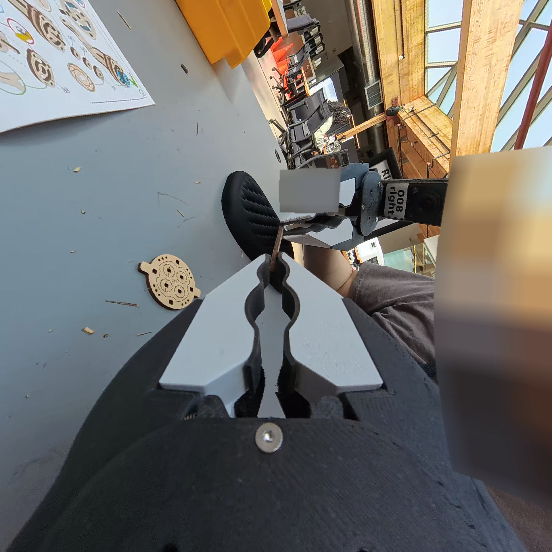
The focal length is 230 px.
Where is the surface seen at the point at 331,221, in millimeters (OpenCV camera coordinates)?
(60, -58, 248)

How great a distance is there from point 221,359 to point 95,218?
0.394 feet

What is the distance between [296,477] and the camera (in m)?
0.044

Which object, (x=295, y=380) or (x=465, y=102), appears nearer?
(x=295, y=380)

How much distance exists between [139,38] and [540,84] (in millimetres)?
5540

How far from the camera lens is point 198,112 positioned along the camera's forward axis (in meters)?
0.278

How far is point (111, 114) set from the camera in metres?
0.162

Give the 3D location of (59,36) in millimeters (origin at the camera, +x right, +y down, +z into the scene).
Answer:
(-130, -144, 139)

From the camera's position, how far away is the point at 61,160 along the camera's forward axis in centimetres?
12.4

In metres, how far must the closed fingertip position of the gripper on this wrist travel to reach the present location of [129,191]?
0.108

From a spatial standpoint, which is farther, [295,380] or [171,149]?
[171,149]

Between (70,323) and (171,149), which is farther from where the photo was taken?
(171,149)

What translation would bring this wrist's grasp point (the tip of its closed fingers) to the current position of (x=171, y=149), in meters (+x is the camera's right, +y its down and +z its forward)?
(-0.095, -0.101, 0.058)

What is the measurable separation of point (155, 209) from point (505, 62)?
5.108 metres

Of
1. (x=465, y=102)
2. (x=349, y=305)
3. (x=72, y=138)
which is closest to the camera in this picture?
(x=349, y=305)

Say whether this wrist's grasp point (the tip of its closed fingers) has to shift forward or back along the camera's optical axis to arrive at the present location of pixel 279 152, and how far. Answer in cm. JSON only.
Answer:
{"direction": "forward", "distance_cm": 47.7}

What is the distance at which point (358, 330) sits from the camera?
3.18 inches

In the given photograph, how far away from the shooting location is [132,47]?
201mm

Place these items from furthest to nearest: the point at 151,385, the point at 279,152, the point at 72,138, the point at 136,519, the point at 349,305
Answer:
the point at 279,152 → the point at 72,138 → the point at 349,305 → the point at 151,385 → the point at 136,519

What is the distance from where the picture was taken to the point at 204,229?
224 millimetres

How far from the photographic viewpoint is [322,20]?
16.311 feet

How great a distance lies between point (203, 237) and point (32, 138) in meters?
0.121

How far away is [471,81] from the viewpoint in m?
3.219

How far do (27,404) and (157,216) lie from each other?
0.417 feet

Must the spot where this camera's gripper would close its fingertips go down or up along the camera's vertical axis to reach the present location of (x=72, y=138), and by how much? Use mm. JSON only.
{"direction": "up", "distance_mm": 64}

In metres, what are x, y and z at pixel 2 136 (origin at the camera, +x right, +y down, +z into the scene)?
(-0.123, -0.063, 0.104)

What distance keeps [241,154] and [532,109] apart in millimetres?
5550
